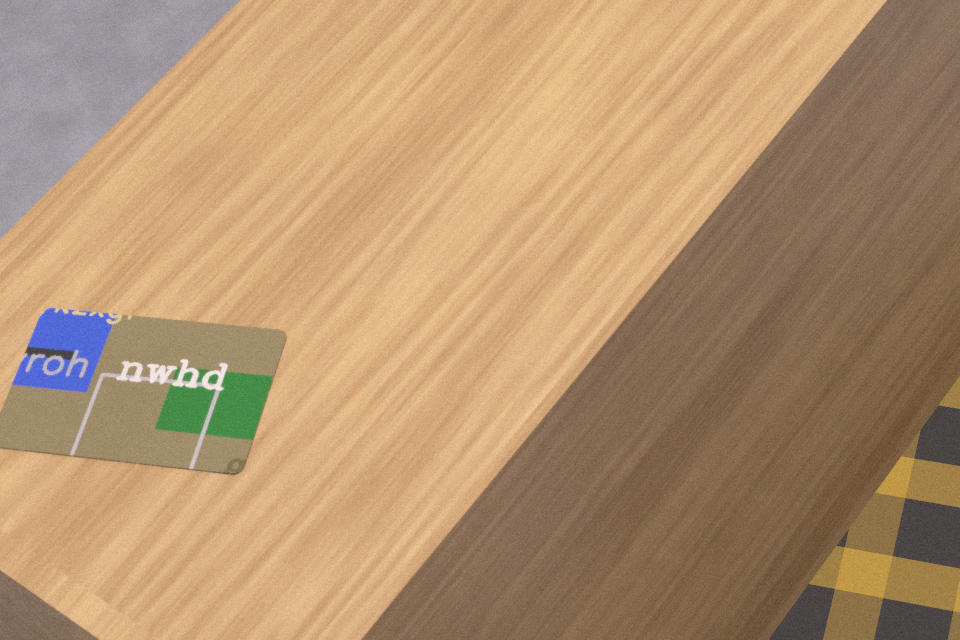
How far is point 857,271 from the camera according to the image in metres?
0.81

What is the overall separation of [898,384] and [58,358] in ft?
1.28

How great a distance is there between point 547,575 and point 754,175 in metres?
0.15

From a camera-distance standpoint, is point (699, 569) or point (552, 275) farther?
point (699, 569)

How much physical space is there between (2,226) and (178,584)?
1.52m

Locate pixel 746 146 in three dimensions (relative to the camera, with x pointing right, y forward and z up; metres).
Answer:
(0.087, 0.690, 0.056)

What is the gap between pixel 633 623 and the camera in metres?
0.78

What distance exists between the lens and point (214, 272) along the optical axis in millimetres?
696

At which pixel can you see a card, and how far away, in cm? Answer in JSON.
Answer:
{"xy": [141, 390], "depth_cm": 67.1}

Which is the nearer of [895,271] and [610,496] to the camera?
[610,496]

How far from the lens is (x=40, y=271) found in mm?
708

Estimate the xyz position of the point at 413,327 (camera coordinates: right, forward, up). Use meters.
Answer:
(-0.021, 0.669, -0.002)

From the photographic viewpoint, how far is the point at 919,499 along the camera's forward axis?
948 millimetres

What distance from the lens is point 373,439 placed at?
647 mm

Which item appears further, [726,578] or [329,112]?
[726,578]

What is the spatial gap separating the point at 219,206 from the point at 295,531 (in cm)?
13.3

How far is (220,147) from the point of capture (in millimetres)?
727

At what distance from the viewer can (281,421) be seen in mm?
656
